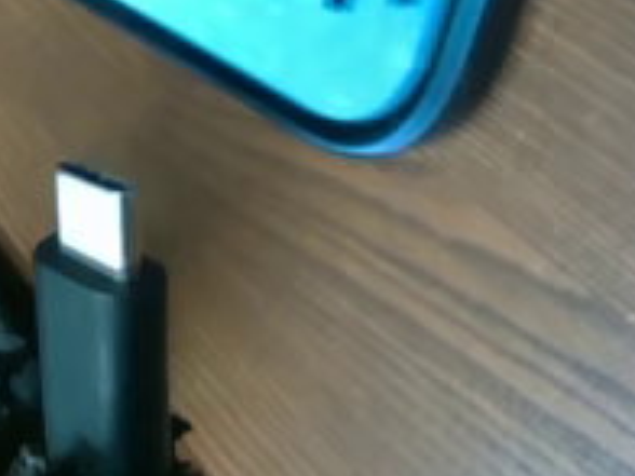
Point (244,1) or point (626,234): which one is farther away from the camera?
I'd go with point (244,1).
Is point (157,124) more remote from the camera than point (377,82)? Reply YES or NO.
YES
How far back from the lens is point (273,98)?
Somewhere near 0.410 meters.
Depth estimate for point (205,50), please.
0.432 meters, roughly.
